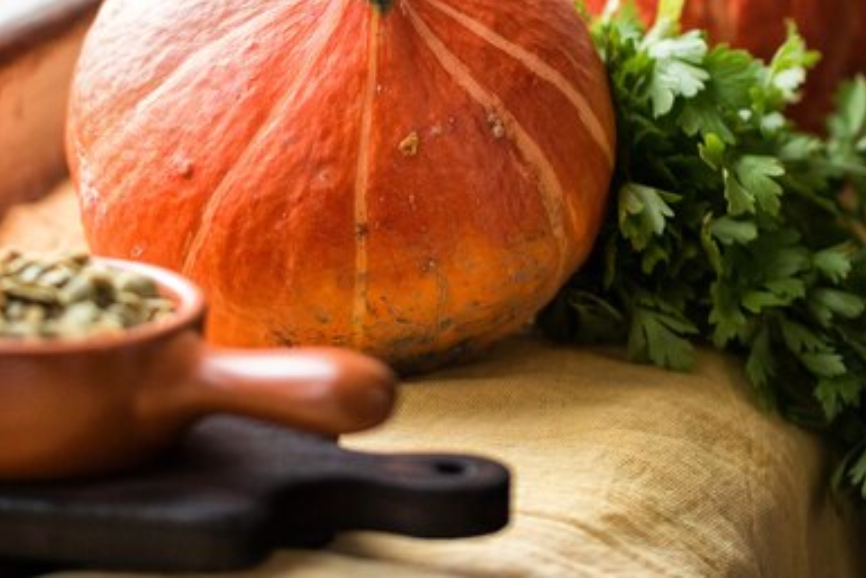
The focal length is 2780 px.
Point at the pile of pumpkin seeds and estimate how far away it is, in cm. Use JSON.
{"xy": [23, 297], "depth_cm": 89.1}
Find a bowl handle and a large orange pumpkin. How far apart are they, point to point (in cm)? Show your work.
Bowl handle: at (293, 385), depth ≈ 85.9 cm
Large orange pumpkin: at (347, 118), depth ≈ 100.0 cm
Gap in the image plane ≈ 8.3 cm
Depth gap = 100.0 − 85.9 = 14.1 cm
Total distance = √(gap in the image plane² + depth gap²) = √(8.3² + 14.1²) = 16.4 cm
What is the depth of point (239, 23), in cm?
101.6
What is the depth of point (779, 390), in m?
1.096
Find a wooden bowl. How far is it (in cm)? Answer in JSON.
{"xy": [91, 390], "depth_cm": 85.0}
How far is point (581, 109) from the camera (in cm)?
104.3
